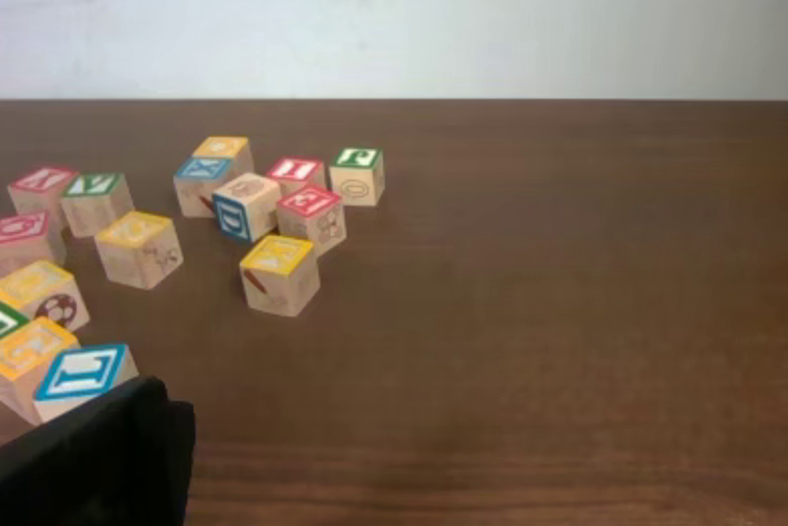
- If one arm comes in from the left edge of the photo and another from the right, which arm is farther from the blue-faced cube at pixel [89, 369], left or right?
- Right
- If arms enter from the left and right edges of the photo and the nearer arm always does the grasp, should the right arm take the red-faced cube at pixel [23, 240]?
- No
- Suppose the image were accidentally flipped top-to-bottom. On which side of centre would the red-faced cube at pixel [23, 240] then be, left or right?
- Left
